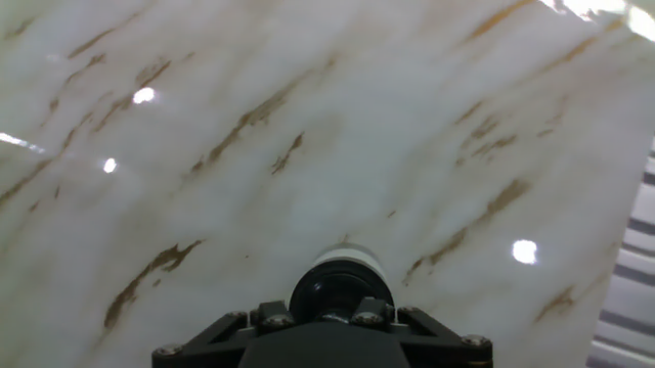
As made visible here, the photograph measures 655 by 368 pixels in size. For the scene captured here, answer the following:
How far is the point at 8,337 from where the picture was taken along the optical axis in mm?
402

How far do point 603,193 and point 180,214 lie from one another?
351mm

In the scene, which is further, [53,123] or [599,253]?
[53,123]

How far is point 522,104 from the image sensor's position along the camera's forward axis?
383 millimetres

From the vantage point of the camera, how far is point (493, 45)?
1.269ft

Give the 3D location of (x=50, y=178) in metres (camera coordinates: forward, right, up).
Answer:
(0.405, -0.244, 0.001)

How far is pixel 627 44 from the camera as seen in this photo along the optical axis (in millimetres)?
379

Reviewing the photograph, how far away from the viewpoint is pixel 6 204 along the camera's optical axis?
0.406 metres

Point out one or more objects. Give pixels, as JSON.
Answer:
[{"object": "lid", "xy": [341, 288]}, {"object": "jar", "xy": [344, 254]}]

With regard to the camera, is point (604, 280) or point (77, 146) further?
point (77, 146)

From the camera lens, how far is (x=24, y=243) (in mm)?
404

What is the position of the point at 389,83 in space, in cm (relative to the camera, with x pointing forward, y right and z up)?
(39.1, 5.0, 8.2)

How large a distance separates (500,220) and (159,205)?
11.35 inches

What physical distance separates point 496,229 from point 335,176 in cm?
14.0

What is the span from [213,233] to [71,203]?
0.419ft

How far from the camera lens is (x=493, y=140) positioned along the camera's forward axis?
0.384 m

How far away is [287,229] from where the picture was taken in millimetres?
391
